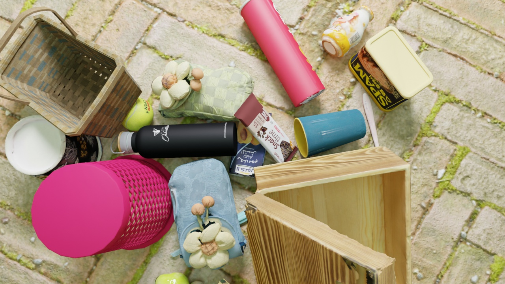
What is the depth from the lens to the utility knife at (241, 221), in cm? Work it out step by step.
Edge pixels: (170, 254), (245, 216)
Real span parallel to the image plane ≈ 16.2 cm
Span in the image = sqrt((245 - 170)^2 + (254 - 216)^2) = 84 px
Focal length ≈ 360 px
Distance from the camera = focal length * real span / span in the image = 360 * 16.2 / 84 = 69.4 cm
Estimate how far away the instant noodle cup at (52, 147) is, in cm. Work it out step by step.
Edge pixels: (10, 128), (99, 160)
Real span parallel to the image plane ≈ 17.3 cm
Span in the image = sqrt((99 - 10)^2 + (160 - 128)^2) = 95 px
Distance from the camera = focal length * real span / span in the image = 360 * 17.3 / 95 = 65.6 cm
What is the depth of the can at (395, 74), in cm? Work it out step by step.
Edge pixels: (366, 41), (411, 98)
Real span parallel to the image plane ≈ 13.7 cm
Span in the image = sqrt((411 - 366)^2 + (98 - 41)^2) = 73 px
Distance from the camera = focal length * real span / span in the image = 360 * 13.7 / 73 = 67.6 cm
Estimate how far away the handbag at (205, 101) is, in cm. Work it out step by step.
Edge pixels: (163, 73), (253, 86)
Real span parallel to the image plane ≈ 16.8 cm
Span in the image = sqrt((253 - 163)^2 + (86 - 73)^2) = 91 px
Distance from the camera = focal length * real span / span in the image = 360 * 16.8 / 91 = 66.5 cm
